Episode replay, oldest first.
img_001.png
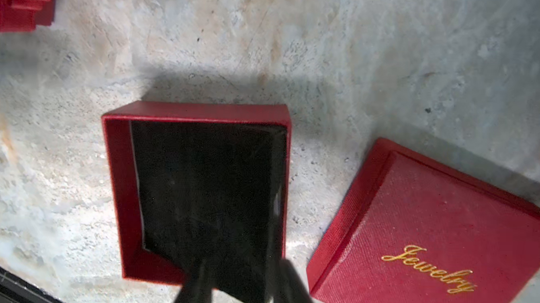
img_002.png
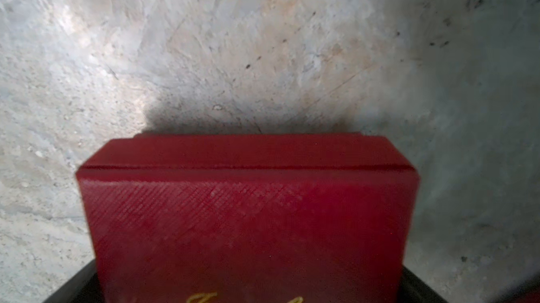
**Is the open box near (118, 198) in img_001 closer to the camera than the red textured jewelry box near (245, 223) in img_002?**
No.

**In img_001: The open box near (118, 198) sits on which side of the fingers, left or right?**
Left.

